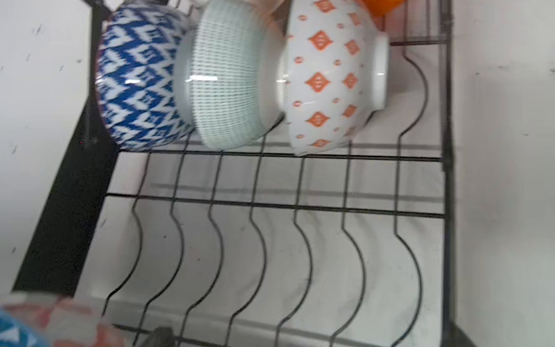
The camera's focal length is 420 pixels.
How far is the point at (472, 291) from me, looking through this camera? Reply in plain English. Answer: It's 27.3cm away.
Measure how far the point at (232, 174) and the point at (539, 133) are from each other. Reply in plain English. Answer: Somewhere around 23.6cm.
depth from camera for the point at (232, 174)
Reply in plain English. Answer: Depth: 35.9cm.
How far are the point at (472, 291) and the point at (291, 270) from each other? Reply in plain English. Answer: I'd say 12.3cm.
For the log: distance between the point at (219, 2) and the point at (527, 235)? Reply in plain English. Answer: Somewhere around 24.8cm.
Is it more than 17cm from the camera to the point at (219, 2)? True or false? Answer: True
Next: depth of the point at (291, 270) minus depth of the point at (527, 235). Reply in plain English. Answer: By about 4.8cm.
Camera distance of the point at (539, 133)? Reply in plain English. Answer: Estimated at 28.2cm.
